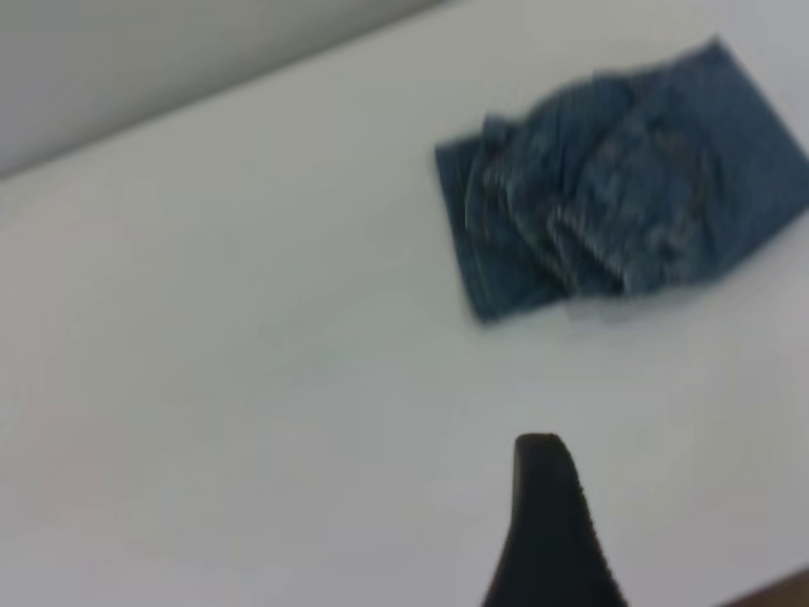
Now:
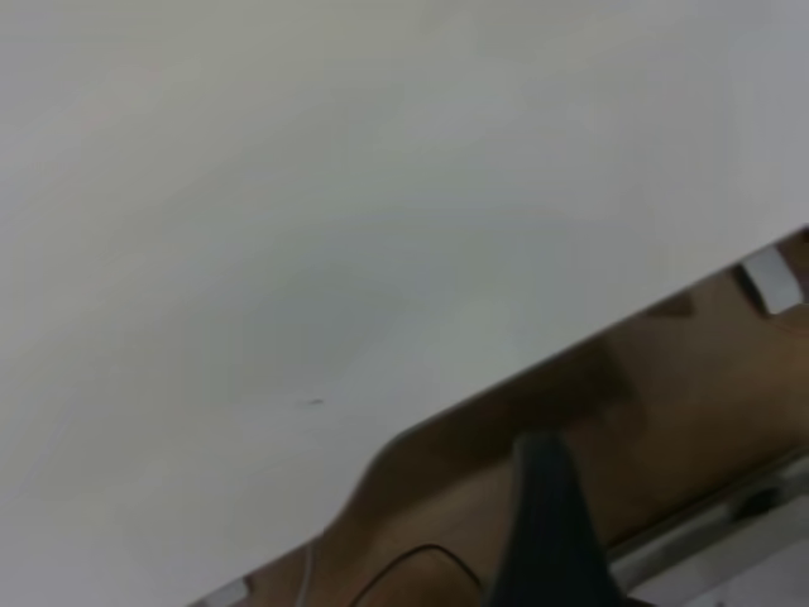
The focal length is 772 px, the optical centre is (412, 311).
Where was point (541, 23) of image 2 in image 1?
[624, 392]
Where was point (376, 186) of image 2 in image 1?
[493, 525]
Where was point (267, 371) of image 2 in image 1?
out of view
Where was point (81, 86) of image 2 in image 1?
[278, 434]
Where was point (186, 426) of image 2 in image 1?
out of view
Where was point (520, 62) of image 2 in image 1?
[607, 424]
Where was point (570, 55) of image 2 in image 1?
[647, 419]
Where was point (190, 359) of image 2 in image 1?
out of view
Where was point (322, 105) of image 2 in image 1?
[454, 454]
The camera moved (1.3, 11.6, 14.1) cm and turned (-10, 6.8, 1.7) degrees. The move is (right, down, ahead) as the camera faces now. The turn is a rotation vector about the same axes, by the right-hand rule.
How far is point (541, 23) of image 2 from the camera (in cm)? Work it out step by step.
In image 1: (624, 392)
Lens distortion: small
Without the rotation = (624, 392) rotated by (10, -6.8, -1.7) degrees = (528, 252)
Disparity in y = 252 − 23 = 229 px
Pixels from centre = 252 − 311 = -59 px
Depth = (focal length × move down − pixels from centre × move ahead) / disparity = (772 × 11.6 − (-59) × 14.1) / 229 = (8955.2 − (-831.9)) / 229 = 9787.1 / 229 = 42.7 cm
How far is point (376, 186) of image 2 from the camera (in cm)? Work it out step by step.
In image 1: (493, 525)
Lens distortion: small
Without the rotation = (493, 525) rotated by (10, -6.8, -1.7) degrees = (404, 383)
Disparity in y = 383 − 186 = 197 px
Pixels from centre = 383 − 311 = 72 px
Depth = (focal length × move down − pixels from centre × move ahead) / disparity = (772 × 11.6 − 72 × 14.1) / 197 = (8955.2 − 1015.2) / 197 = 7940 / 197 = 40.3 cm
